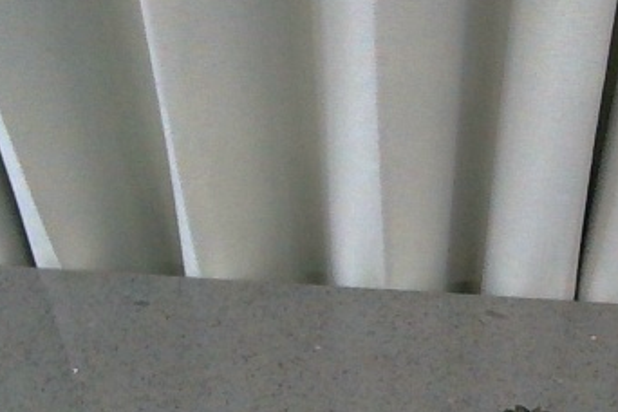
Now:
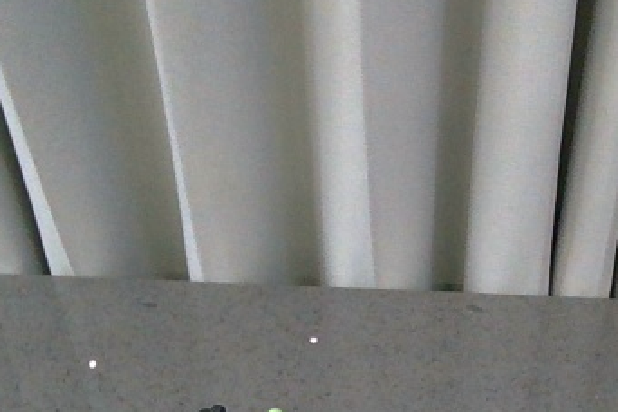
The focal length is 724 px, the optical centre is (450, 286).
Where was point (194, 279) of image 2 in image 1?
[189, 274]
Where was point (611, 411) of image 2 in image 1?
out of view
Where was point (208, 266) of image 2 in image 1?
[205, 260]
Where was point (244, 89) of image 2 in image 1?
[245, 69]
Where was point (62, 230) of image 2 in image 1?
[47, 219]
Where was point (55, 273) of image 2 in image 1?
[40, 265]
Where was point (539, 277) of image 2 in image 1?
[565, 279]
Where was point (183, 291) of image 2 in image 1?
[177, 288]
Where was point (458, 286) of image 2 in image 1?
[476, 287]
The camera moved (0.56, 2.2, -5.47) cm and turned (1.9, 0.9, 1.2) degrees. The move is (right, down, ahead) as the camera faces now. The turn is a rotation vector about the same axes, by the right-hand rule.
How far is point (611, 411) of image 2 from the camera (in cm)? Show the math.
In image 1: out of view, so can't triangulate
Depth ≈ 53.3 cm
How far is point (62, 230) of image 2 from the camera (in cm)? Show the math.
In image 1: (47, 219)
Lens distortion: small
With the camera's turn undone = (47, 219) rotated by (-1.9, -0.9, -1.2) degrees = (32, 251)
Disparity in x = 32 − 62 = -30 px
Pixels from centre = 32 − 450 = -418 px
Depth = (focal length × move right − pixels from centre × move ahead) / disparity = (724 × 0.56 − (-418) × (-5.47)) / (-30) = (405.44 − 2286.46) / (-30) = -1881.02 / (-30) = 62.7 cm
